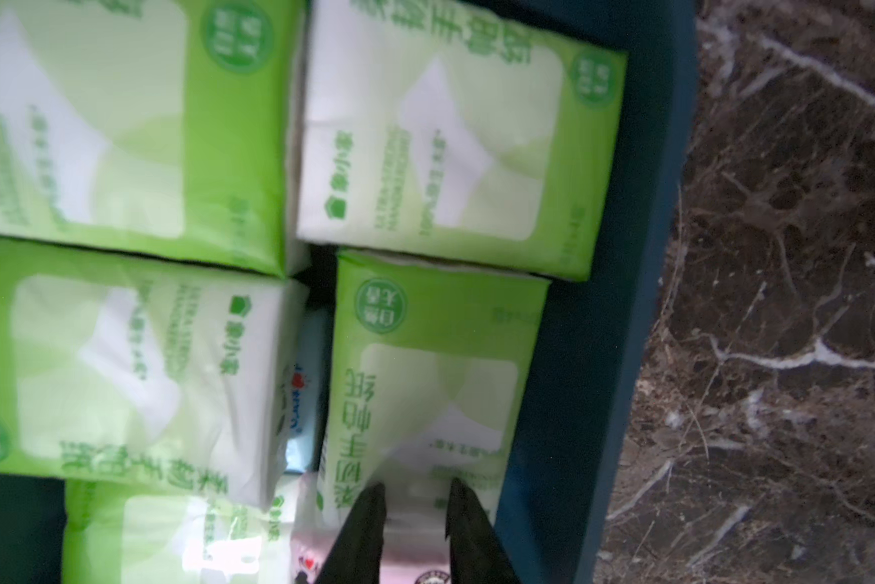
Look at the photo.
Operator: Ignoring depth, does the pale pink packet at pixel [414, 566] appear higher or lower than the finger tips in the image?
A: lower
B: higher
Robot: A
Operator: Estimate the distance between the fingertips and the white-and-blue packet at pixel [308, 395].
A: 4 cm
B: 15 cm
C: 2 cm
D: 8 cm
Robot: A
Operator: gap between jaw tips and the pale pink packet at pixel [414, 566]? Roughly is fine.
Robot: 2 cm
